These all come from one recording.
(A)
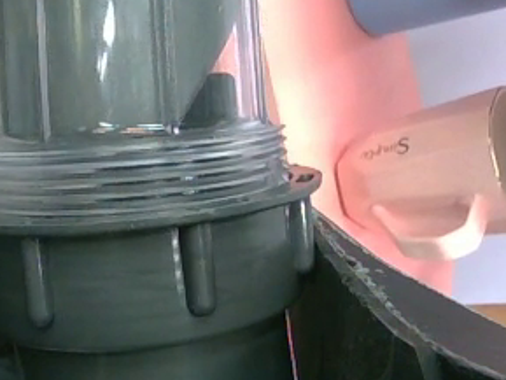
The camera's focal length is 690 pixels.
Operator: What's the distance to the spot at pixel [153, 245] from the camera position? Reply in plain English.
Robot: Roughly 9.8 cm from the viewpoint.
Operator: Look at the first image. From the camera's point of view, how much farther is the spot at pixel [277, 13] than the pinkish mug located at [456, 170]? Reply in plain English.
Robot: Depth difference is 6.0 cm.
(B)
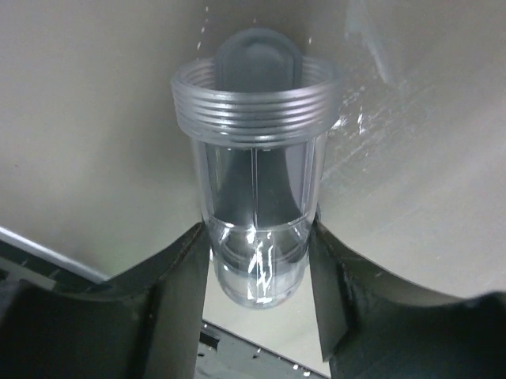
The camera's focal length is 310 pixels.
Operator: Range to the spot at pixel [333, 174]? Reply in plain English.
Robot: 16.5 cm or so.
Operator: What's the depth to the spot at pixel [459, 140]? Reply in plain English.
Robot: Approximately 15.2 cm.
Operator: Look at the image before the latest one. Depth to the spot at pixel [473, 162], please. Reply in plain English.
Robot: That's 38.7 cm.
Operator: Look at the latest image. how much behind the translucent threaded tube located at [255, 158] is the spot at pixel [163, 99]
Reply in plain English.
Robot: 3.9 cm.
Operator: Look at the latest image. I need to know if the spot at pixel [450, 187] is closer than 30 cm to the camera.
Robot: yes
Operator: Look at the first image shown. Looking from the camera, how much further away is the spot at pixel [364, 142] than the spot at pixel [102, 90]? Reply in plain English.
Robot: About 35.8 cm further away.
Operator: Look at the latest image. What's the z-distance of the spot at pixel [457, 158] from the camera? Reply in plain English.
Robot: Roughly 15.8 cm from the viewpoint.
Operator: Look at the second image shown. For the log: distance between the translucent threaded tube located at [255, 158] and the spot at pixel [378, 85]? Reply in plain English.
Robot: Best guess: 7.4 cm.
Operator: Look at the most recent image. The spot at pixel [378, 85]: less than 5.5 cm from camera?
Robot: no
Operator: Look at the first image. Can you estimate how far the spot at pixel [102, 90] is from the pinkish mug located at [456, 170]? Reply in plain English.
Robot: 32.3 cm
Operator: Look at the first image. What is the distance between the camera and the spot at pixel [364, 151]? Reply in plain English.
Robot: Estimated at 44.9 cm.
